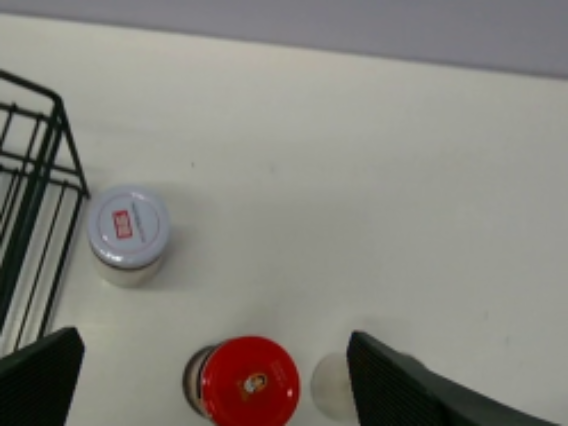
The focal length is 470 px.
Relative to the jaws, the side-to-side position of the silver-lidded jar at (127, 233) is 7.2 cm to the left.
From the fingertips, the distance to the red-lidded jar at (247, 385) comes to 16.1 cm.
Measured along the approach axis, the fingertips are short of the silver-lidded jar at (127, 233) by 16.3 cm.
